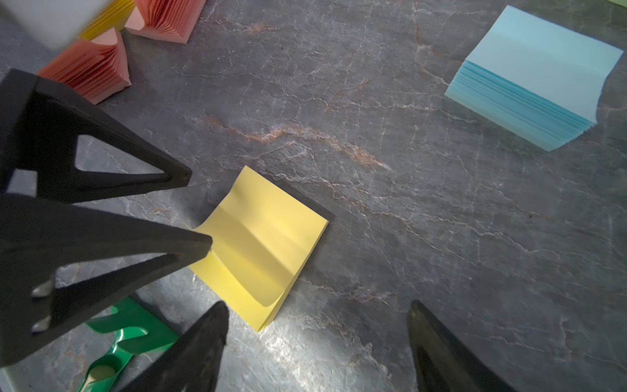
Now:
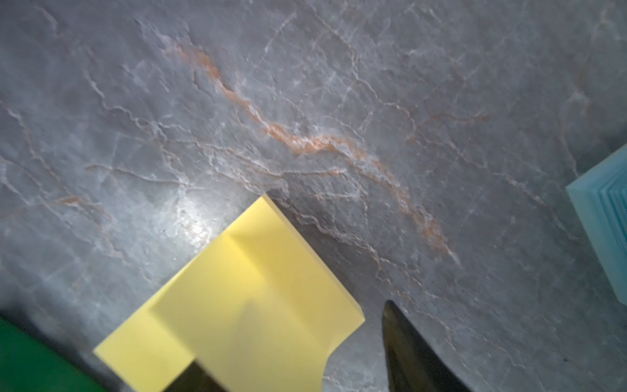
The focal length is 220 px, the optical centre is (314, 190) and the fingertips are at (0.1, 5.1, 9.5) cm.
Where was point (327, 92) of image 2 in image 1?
[274, 108]
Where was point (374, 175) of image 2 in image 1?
[312, 137]
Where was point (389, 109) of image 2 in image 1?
[309, 101]
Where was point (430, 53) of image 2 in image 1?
[322, 68]
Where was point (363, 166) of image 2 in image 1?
[304, 135]
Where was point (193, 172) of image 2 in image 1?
[213, 173]
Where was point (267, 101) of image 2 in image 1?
[245, 125]
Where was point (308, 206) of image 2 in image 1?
[278, 168]
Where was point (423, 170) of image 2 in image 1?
[340, 123]
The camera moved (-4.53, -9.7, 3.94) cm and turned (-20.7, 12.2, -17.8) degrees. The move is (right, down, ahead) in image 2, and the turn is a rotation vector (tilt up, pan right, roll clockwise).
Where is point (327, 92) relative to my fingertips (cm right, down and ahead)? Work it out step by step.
Match in image 1: (274, 108)
Lens distortion: small
Corrected for the turn = (274, 108) rotated by (20.7, -12.2, 17.8) degrees = (257, -32)
Disparity in y = -32 - 92 = -124 px
Pixels from centre = -32 - 190 = -222 px
Depth = (focal length × move down - pixels from centre × move ahead) / disparity = (220 × (-9.7) - (-222) × 3.94) / (-124) = (-2134 - (-874.68)) / (-124) = -1259.32 / (-124) = 10.2 cm
Right of the camera ≈ 0.6 cm
Down from the camera ≈ -4.2 cm
Offset = (right, down, depth) - fingertips = (0.6, -4.2, 10.2) - (0.1, 5.1, 9.5) = (0.5, -9.3, 0.7) cm
Between the fingers? no
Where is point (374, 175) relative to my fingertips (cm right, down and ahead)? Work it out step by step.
Match in image 1: (312, 137)
Lens distortion: small
Corrected for the turn = (312, 137) rotated by (20.7, -12.2, 17.8) degrees = (294, 34)
Disparity in y = 34 - 175 = -141 px
Pixels from centre = 34 - 190 = -156 px
Depth = (focal length × move down - pixels from centre × move ahead) / disparity = (220 × (-9.7) - (-156) × 3.94) / (-141) = (-2134 - (-614.64)) / (-141) = -1519.36 / (-141) = 10.8 cm
Right of the camera = (x - centre x) × depth / focal length = (374 - 314) × 10.8 / 220 = 2.9 cm
Down from the camera = (y - centre y) × depth / focal length = (175 - 190) × 10.8 / 220 = -0.7 cm
Offset = (right, down, depth) - fingertips = (2.9, -0.7, 10.8) - (0.1, 5.1, 9.5) = (2.8, -5.8, 1.3) cm
Between the fingers? no
